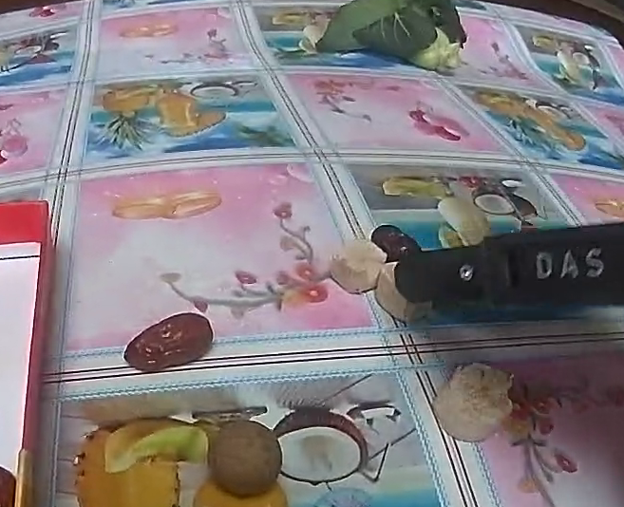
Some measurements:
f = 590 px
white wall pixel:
No white wall visible.
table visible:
Yes.
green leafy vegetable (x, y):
(397, 19)
